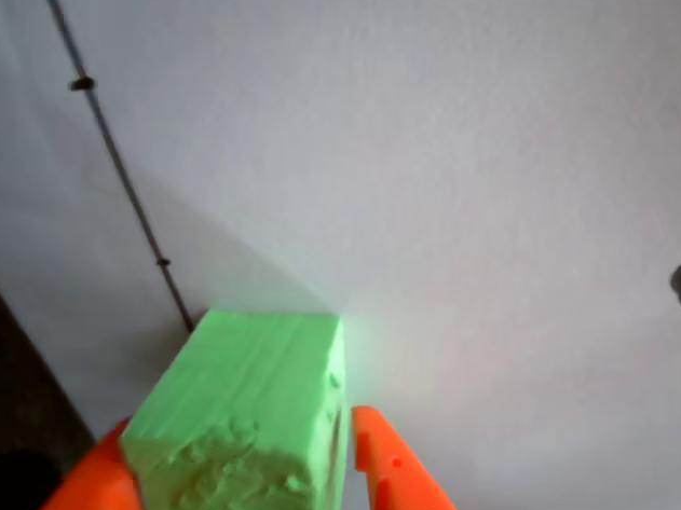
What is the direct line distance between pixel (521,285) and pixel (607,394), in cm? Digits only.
2.8
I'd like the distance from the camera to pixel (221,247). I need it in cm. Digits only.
6.8
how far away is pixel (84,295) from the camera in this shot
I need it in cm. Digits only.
8.0
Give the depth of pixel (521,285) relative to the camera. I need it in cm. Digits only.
5.7
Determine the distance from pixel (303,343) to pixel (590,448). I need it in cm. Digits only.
6.1
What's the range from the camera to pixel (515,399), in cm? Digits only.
7.1
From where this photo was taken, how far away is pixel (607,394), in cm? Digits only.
6.4
